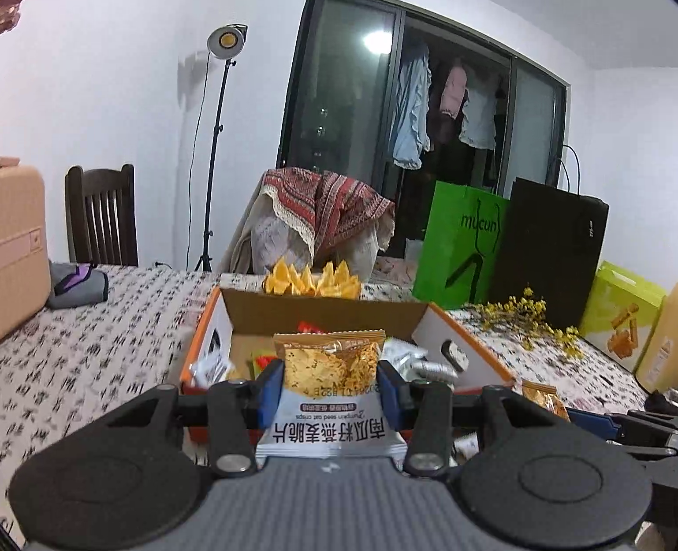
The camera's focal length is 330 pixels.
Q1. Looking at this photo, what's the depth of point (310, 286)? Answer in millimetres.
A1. 635 millimetres or so.

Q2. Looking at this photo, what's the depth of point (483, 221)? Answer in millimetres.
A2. 666 millimetres or so.

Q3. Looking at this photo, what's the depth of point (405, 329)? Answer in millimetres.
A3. 523 millimetres or so.

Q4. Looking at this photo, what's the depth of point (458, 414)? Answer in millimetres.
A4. 96 millimetres or so.

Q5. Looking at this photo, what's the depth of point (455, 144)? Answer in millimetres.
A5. 2960 millimetres or so.

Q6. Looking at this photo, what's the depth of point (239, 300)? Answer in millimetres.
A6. 452 millimetres or so.

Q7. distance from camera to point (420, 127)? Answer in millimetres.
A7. Around 2537 millimetres.

